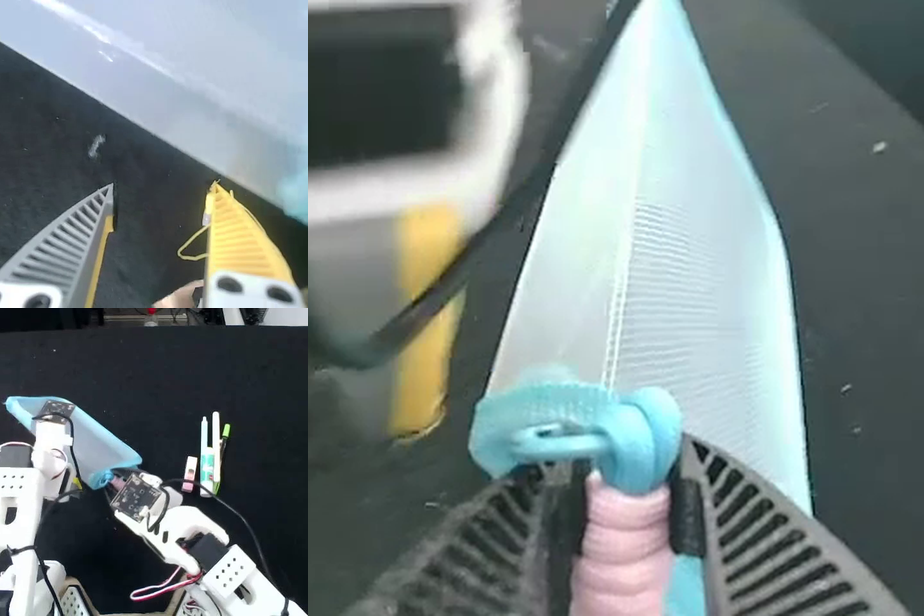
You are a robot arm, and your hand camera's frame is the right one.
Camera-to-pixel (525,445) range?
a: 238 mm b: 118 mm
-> b
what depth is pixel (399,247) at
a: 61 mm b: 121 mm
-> b
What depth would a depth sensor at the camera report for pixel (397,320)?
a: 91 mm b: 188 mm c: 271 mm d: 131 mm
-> d
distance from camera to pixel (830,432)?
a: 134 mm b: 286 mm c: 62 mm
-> b
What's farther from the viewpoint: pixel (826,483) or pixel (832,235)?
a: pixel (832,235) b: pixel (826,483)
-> a
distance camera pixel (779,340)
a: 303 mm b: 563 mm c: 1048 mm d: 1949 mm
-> a
